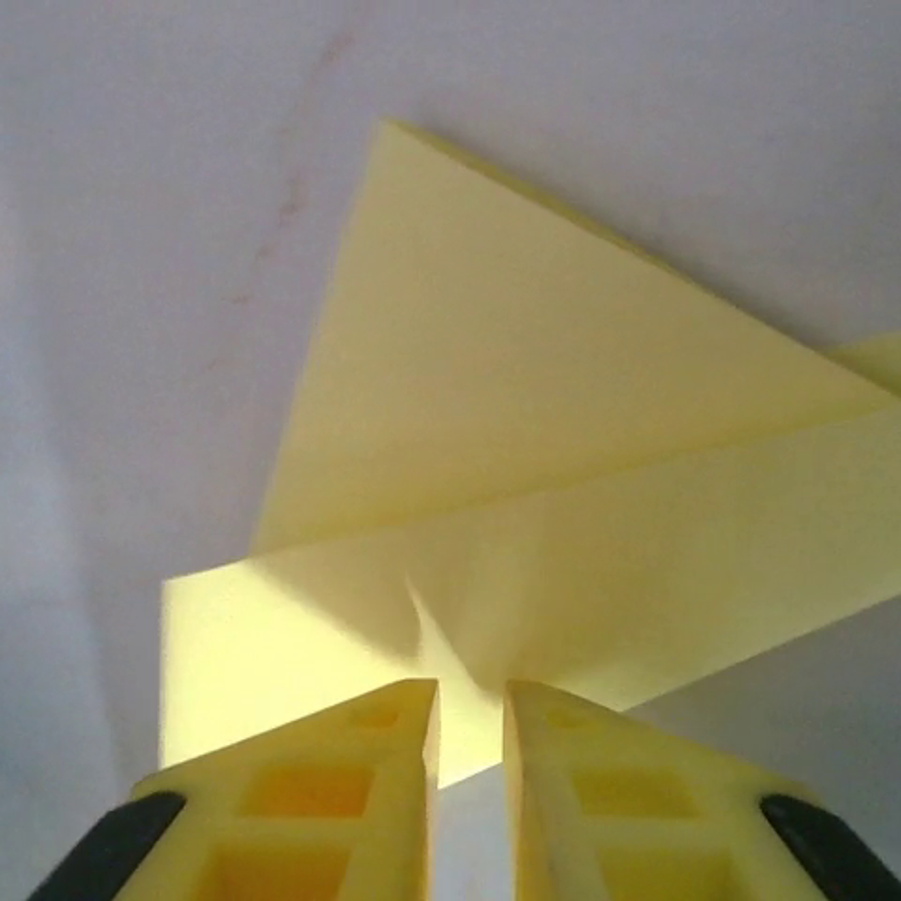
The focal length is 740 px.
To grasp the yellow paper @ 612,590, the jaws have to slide right.
